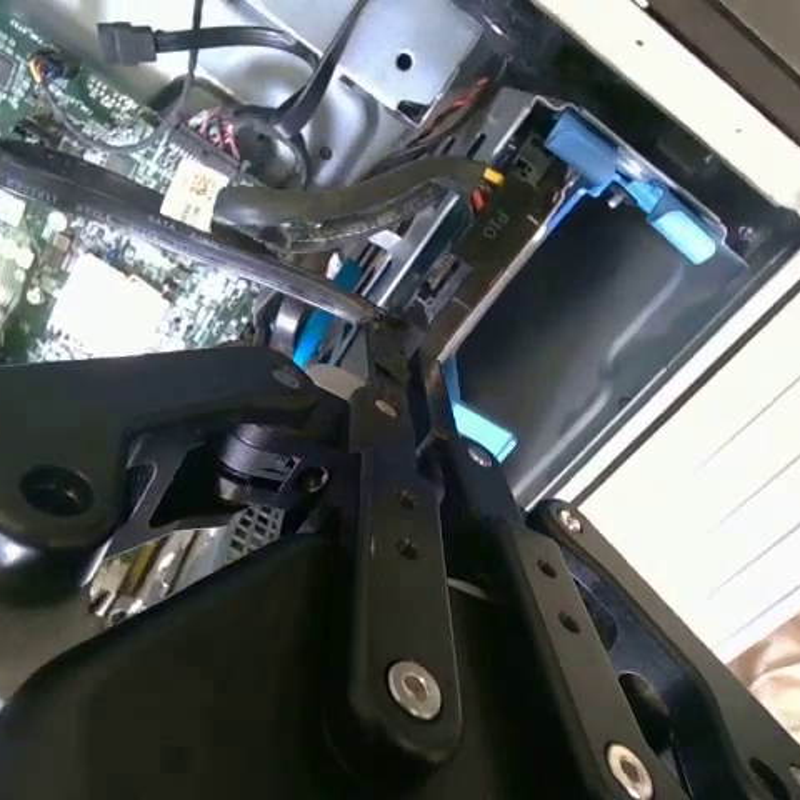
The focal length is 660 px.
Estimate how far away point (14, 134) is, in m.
0.28
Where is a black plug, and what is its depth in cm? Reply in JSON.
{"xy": [127, 45], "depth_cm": 23.6}
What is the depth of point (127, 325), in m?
0.32
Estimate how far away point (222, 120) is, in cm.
27.0
